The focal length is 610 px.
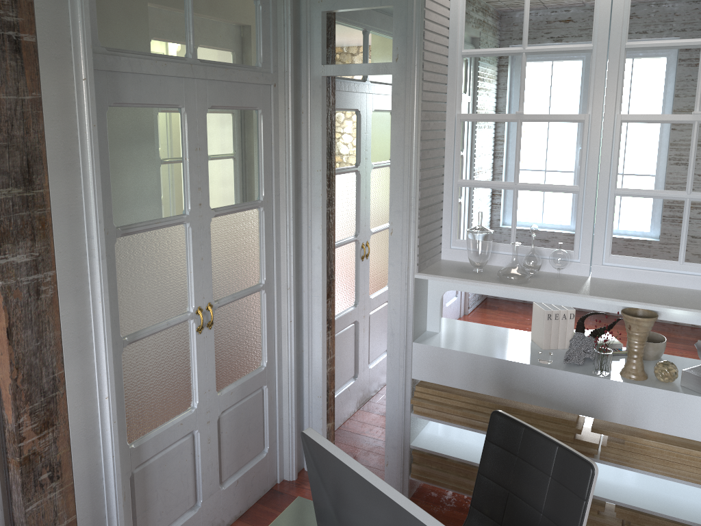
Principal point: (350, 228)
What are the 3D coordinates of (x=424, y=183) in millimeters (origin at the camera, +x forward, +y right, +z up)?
(2866, 351, 214)

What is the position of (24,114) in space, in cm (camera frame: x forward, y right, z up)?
(176, -95, 33)

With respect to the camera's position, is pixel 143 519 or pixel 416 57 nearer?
pixel 143 519

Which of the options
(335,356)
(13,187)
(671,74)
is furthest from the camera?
(335,356)

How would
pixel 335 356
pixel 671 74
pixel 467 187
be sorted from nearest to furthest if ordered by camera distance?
pixel 671 74 < pixel 467 187 < pixel 335 356

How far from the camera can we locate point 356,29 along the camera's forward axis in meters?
2.89

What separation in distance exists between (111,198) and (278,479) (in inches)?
74.8

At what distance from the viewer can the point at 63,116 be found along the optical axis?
1873 mm

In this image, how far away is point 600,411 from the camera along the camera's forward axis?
259 cm

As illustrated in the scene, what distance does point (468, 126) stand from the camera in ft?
9.93

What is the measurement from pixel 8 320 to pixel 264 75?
1.55 meters

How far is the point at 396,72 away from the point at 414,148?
36 centimetres

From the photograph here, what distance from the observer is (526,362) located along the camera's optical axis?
107 inches

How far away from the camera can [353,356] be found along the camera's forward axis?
3.97 metres

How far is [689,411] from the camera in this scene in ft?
7.97

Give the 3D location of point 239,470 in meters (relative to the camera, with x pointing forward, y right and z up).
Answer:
(2.97, -0.55, -1.18)

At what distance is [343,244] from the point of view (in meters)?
3.67

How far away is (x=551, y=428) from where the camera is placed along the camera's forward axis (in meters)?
2.70

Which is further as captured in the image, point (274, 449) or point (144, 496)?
point (274, 449)

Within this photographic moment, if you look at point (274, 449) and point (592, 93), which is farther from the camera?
point (274, 449)

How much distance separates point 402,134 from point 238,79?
780 mm

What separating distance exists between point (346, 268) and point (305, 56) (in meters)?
1.37

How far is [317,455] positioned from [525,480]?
38.3 inches
